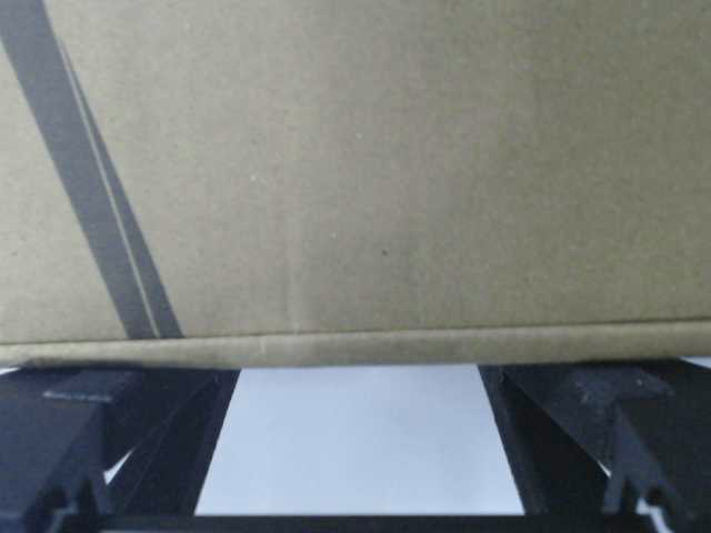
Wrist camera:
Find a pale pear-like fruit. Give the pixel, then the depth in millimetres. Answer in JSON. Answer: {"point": null, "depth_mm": null}
Locate the box with one point. Answer in JSON. Answer: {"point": [367, 167]}
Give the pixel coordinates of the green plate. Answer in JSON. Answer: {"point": null}
